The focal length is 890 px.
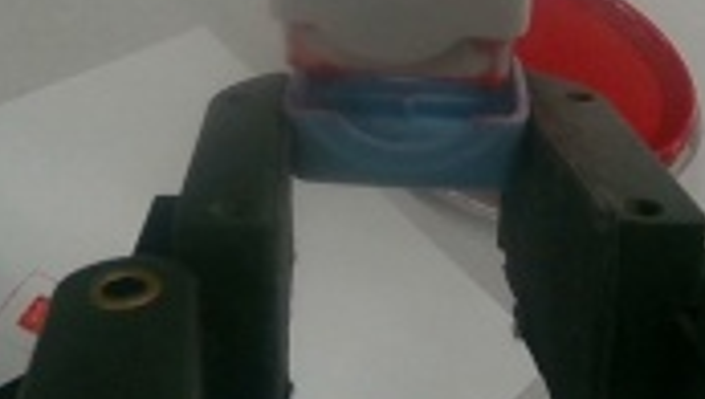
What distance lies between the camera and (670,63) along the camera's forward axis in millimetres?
205

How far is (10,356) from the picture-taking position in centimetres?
14.0

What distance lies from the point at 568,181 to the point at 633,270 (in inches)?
0.44

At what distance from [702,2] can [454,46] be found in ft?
0.654

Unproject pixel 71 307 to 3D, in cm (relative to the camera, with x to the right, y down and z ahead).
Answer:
(-2.1, 0.8, 6.6)

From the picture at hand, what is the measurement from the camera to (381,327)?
0.525 feet

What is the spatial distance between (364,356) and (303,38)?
84 millimetres

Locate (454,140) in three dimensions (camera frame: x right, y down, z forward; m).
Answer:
(0.010, -0.006, 0.087)

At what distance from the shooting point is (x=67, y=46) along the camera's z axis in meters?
0.186

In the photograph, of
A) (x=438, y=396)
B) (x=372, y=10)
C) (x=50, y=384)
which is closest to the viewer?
(x=50, y=384)

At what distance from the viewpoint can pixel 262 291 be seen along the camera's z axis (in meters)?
0.071

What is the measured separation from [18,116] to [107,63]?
0.024 metres

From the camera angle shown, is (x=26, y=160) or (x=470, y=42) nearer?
(x=470, y=42)

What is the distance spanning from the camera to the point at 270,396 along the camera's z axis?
7.3 centimetres

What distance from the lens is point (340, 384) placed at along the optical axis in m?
0.151

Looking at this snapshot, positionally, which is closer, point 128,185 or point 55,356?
point 55,356

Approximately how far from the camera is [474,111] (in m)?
0.087

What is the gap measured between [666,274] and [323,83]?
0.117 feet

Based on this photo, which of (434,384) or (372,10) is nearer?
(372,10)

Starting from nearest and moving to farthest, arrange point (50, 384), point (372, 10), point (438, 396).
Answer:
point (50, 384) < point (372, 10) < point (438, 396)

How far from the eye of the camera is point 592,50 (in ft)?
0.675

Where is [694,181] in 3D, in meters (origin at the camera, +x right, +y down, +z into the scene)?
(0.077, -0.005, 0.204)
